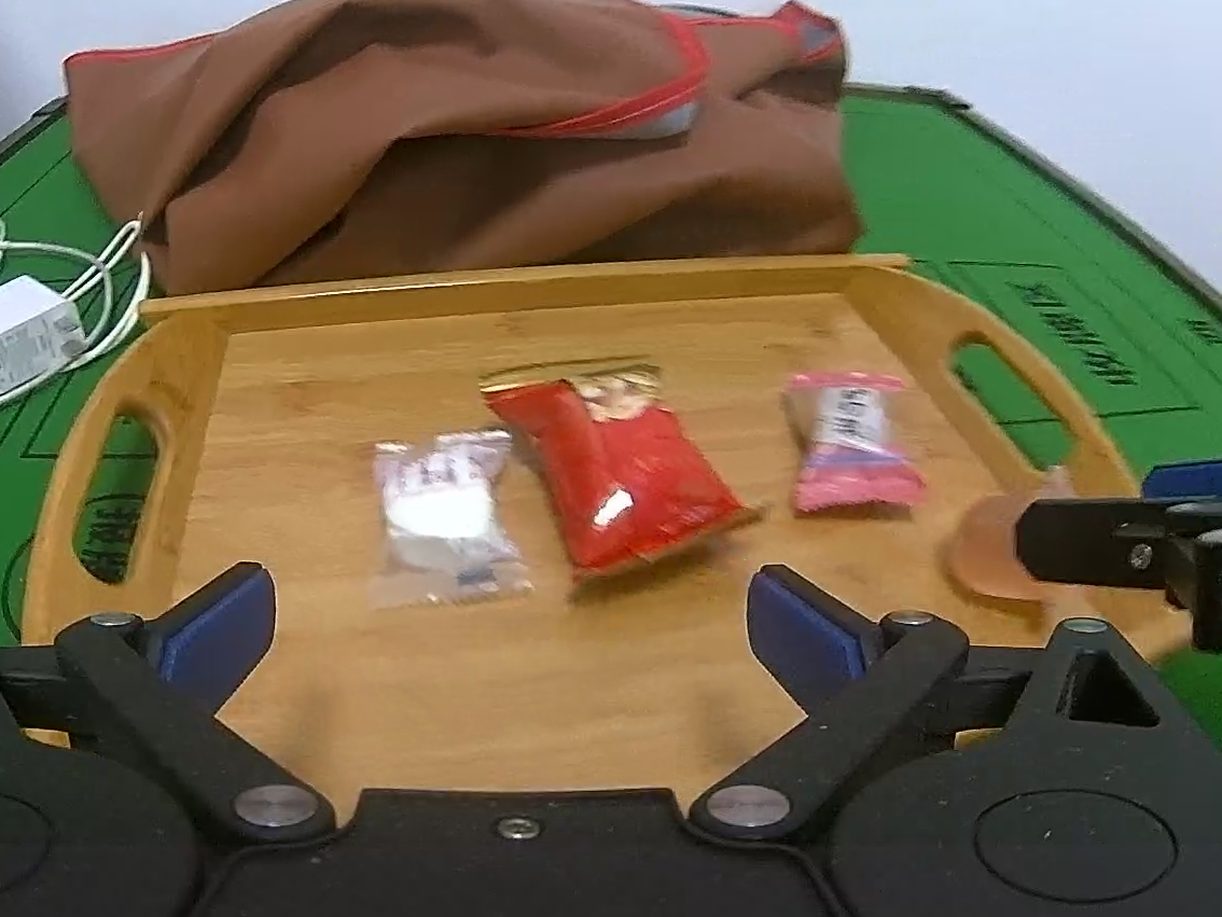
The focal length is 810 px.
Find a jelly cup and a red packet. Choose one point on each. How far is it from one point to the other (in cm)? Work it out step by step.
Jelly cup: pixel (990, 549), depth ≈ 21.5 cm
Red packet: pixel (623, 478), depth ≈ 23.3 cm
Gap across the image ≈ 11.8 cm
Depth gap = 23.3 − 21.5 = 1.8 cm
Distance = √(gap across the image² + depth gap²) = √(11.8² + 1.8²) = 11.9 cm
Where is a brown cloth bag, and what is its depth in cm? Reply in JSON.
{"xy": [477, 128], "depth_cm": 32.4}
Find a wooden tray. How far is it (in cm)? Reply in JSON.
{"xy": [652, 712], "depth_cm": 20.1}
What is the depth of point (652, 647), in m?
0.219
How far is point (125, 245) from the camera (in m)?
0.414
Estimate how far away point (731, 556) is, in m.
0.246
